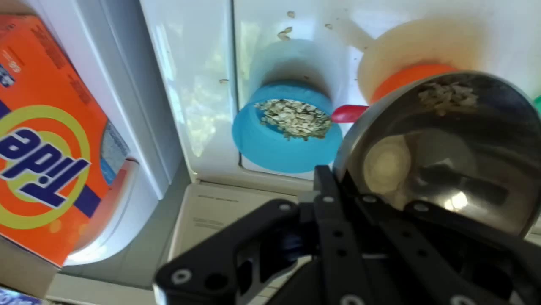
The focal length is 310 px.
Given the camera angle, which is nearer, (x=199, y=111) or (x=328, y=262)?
(x=328, y=262)

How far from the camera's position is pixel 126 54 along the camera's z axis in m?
0.388

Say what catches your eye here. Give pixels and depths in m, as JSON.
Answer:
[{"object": "blue bowl", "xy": [287, 154], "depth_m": 0.381}, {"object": "silver bowl", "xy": [439, 148], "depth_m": 0.183}]

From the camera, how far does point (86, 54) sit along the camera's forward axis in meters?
0.345

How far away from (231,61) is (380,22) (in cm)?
14.7

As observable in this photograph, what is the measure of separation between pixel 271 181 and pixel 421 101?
336 millimetres

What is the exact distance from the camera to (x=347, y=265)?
3.25 inches

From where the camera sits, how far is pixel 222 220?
1.561ft

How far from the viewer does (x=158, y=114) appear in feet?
1.645

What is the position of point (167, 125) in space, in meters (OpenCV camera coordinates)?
(-0.182, -0.049, 0.536)

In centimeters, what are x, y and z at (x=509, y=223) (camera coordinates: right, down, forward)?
(12.9, 3.8, 16.9)

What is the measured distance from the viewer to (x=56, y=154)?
0.358m

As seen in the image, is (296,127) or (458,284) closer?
(458,284)

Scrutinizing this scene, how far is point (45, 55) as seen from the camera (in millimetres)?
328

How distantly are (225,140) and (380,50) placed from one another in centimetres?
22.8

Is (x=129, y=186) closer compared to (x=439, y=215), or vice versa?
(x=439, y=215)

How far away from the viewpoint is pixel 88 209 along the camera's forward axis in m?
0.415

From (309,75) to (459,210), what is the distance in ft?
0.627
